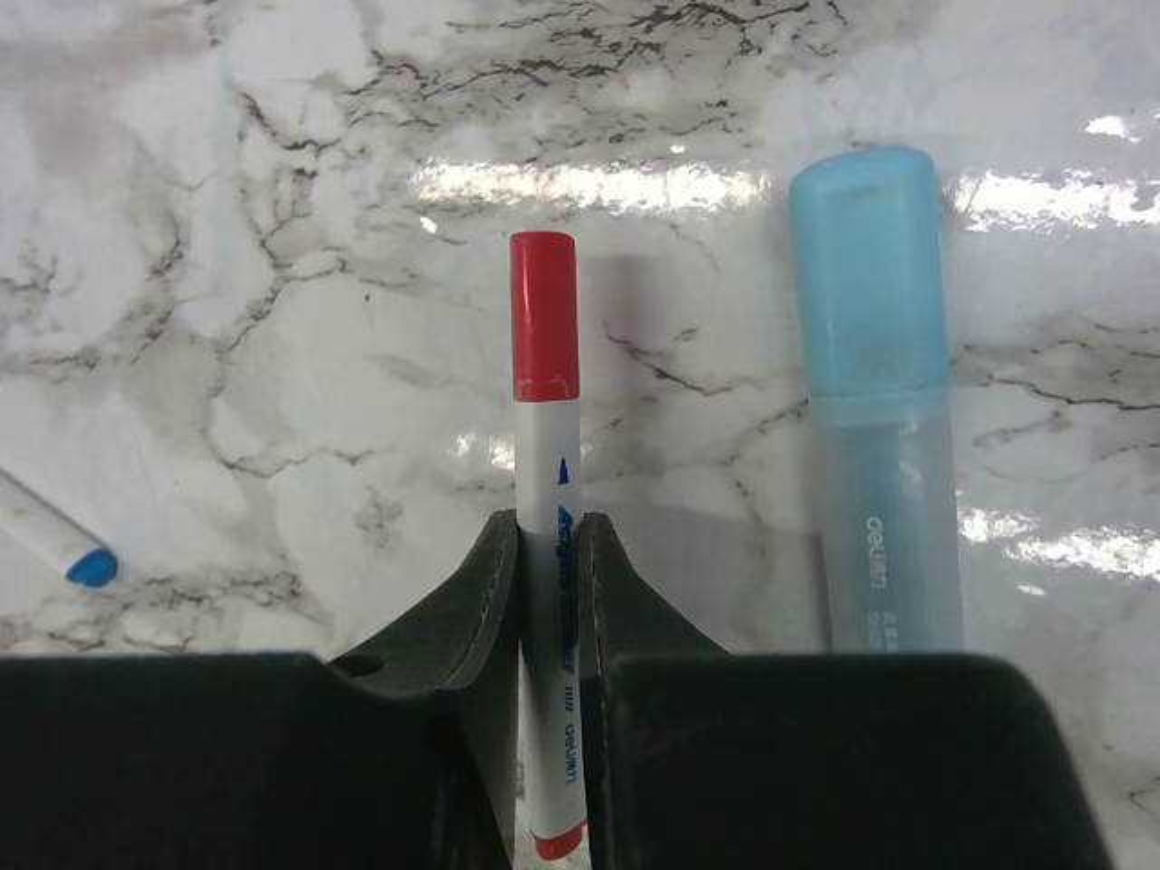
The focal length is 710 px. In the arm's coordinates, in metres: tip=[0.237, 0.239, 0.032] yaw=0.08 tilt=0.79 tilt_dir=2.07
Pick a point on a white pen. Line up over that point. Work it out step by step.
White pen: pixel (69, 551)
Spot straight below the gripper: (587, 511)
Error right in the image ≈ -0.178 m
Error up in the image ≈ -0.028 m
Image right, in the arm's axes = (cos(yaw), sin(yaw)) = (cos(0.08), sin(0.08)) = (0.997, 0.080)
Image up, in the arm's axes = (-sin(yaw), cos(yaw)) = (-0.080, 0.997)
Move = error right × image right + error up × image up = -0.178 × (0.997, 0.080) + (-0.028) × (-0.080, 0.997) = (-0.175, -0.042) m
Target = tip + move = (0.237, 0.239) + (-0.175, -0.042) = (0.062, 0.197) m
Distance to move = √((-0.175)² + (-0.042)²) = 0.180 m
Lined up before moving (within 0.02 m)? 0.180 ≥ 0.02, so no
